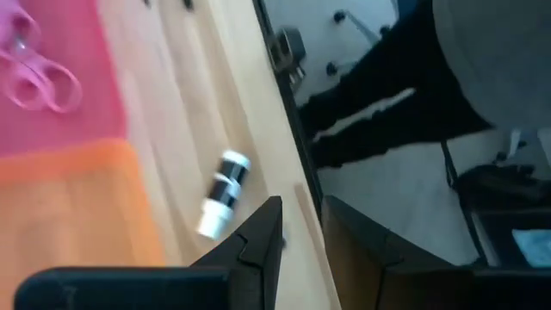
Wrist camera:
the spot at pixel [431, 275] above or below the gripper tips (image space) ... Below
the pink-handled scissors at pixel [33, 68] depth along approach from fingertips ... 0.19 m
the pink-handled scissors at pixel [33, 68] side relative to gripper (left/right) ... Left
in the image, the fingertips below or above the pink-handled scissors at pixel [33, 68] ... Below
